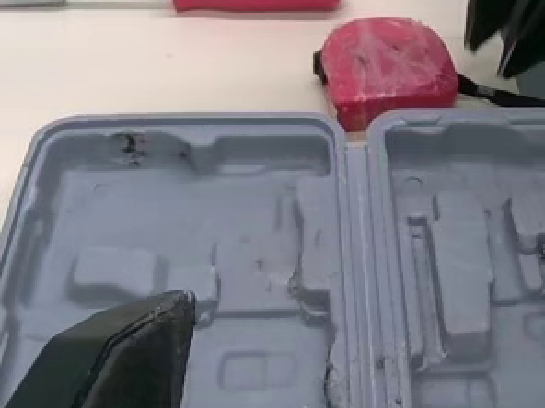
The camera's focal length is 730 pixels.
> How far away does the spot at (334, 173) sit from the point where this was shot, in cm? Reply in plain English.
The depth of the spot at (334, 173) is 27.1 cm.
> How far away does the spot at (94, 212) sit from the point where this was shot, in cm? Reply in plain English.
Relative to the camera, the spot at (94, 212) sits at a depth of 28.6 cm.
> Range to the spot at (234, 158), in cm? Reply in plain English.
In this image, the depth of the spot at (234, 158) is roughly 29.4 cm.
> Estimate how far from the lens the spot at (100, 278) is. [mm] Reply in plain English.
The camera sees the spot at (100, 278) at a depth of 247 mm.
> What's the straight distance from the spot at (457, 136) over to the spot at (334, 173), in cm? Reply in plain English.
Going straight from the spot at (457, 136) to the spot at (334, 173) covers 5.4 cm.
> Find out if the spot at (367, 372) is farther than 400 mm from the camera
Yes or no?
No
